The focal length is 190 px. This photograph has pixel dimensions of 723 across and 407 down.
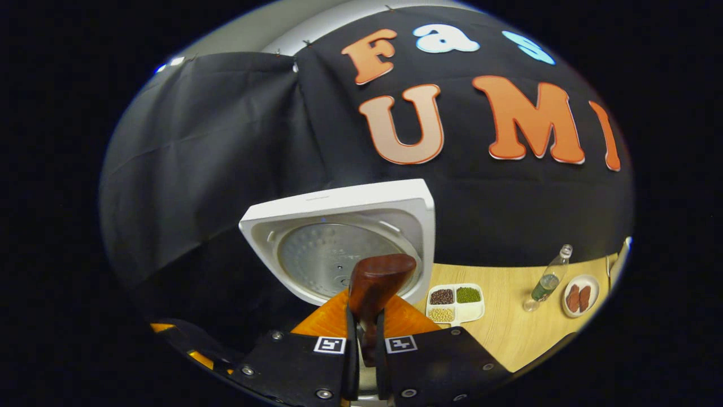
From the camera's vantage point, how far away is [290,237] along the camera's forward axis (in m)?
0.194

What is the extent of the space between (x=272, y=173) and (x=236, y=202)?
0.226 m

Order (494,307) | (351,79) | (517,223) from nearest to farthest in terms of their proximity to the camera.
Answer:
(494,307)
(517,223)
(351,79)

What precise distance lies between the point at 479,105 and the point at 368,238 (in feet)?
1.821

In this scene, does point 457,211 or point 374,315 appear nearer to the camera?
point 374,315

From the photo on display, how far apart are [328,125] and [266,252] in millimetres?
690

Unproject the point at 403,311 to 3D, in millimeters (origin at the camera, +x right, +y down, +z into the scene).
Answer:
(26, 77, 97)

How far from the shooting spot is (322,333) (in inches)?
2.93

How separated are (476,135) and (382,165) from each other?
364 mm

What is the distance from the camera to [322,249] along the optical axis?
0.664 ft

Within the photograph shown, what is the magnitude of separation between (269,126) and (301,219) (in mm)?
775

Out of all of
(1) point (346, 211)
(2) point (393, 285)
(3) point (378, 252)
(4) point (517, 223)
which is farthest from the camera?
(4) point (517, 223)

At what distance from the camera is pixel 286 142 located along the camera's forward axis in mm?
767

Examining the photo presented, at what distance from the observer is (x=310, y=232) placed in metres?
0.188

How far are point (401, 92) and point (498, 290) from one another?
78.5cm

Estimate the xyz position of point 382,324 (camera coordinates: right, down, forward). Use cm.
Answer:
(1.1, 7.7, 8.4)

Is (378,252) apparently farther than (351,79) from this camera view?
No

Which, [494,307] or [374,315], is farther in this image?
[494,307]

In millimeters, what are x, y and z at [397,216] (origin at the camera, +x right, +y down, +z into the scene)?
(30, 9, 154)

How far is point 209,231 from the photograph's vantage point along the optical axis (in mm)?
542

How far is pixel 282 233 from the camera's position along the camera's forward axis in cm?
18.8

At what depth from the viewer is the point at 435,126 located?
1.617ft

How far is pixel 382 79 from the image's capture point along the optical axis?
50.3 centimetres
